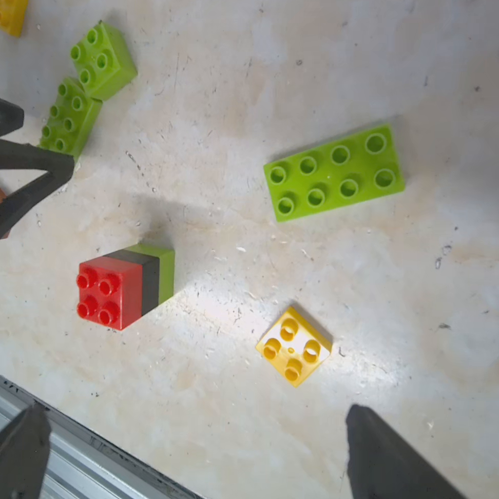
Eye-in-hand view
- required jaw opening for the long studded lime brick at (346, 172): 3.1 cm
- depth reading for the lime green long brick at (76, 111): 24.2 cm
